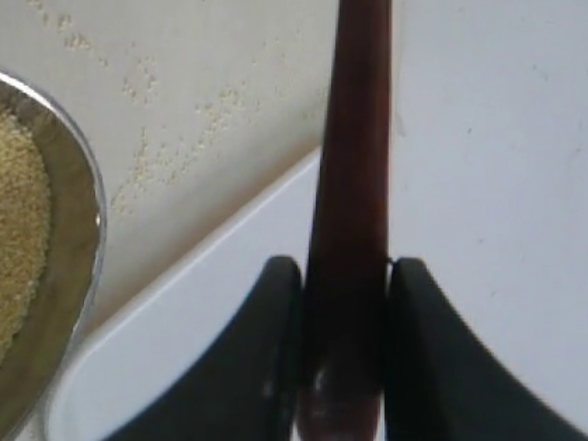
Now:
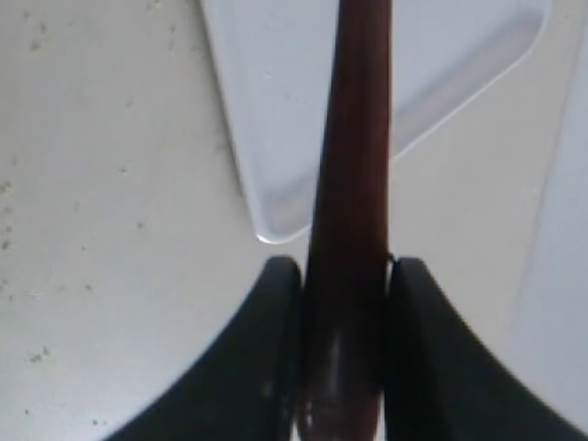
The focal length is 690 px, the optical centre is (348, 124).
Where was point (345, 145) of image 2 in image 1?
moved
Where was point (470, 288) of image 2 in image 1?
out of view
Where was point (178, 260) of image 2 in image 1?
out of view
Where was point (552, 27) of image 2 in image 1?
hidden
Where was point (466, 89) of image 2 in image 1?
hidden
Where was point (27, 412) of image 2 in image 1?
out of view
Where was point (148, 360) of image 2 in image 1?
out of view
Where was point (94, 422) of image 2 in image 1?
out of view
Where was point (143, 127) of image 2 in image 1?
out of view
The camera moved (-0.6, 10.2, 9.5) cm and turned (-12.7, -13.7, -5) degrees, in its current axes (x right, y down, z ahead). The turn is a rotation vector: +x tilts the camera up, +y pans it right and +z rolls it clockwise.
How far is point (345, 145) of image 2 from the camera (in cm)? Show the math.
Same point in image 1: it moved, so can't triangulate
Estimated depth ≈ 10.8 cm
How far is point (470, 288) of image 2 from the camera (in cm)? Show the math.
Same point in image 1: out of view, so can't triangulate
Estimated depth ≈ 64.0 cm
